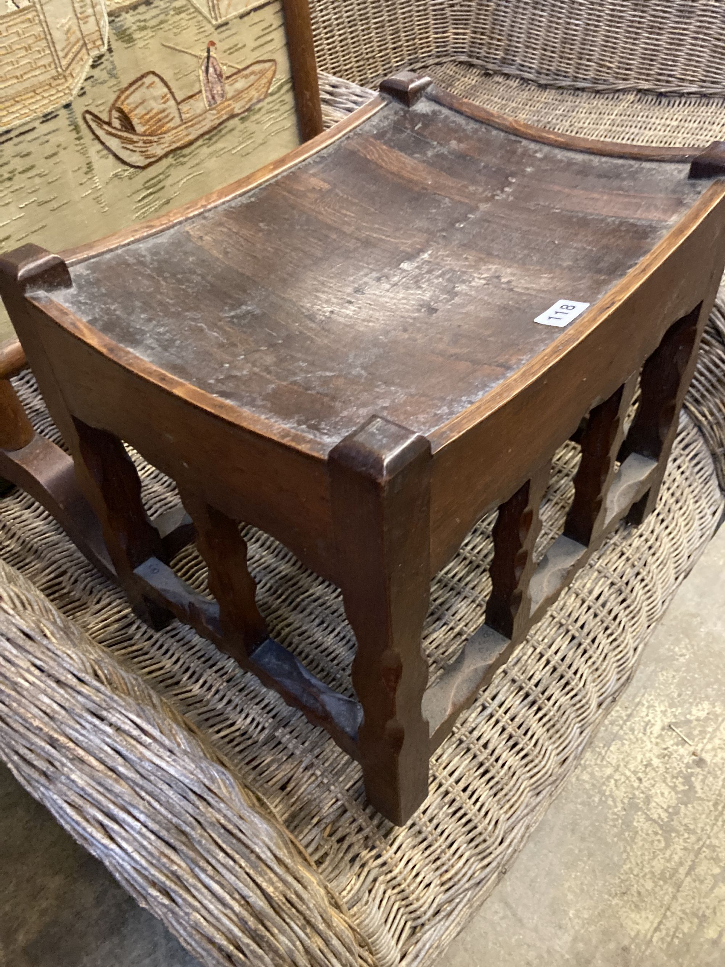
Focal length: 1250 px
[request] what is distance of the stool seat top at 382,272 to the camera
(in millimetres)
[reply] 791mm.
